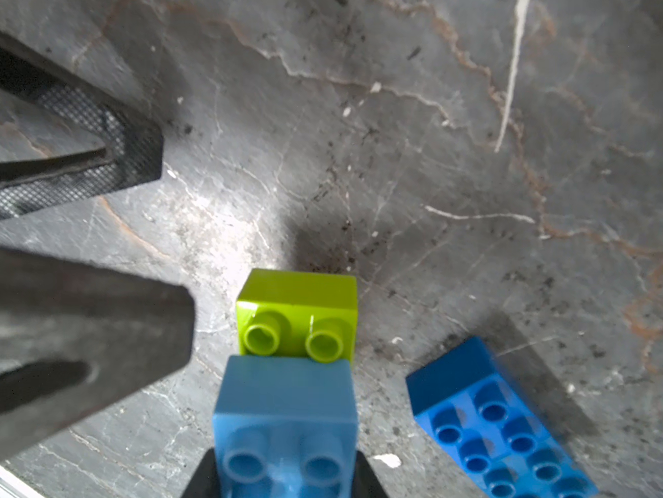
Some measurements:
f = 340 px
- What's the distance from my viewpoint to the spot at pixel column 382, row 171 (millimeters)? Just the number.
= 110
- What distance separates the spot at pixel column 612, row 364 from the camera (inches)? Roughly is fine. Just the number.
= 5
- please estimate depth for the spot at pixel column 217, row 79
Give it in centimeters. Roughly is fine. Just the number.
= 10
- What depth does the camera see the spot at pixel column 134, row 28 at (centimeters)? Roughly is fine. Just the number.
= 10
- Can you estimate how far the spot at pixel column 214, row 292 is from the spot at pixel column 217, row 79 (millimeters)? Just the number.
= 69
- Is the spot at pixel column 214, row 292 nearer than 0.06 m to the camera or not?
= no
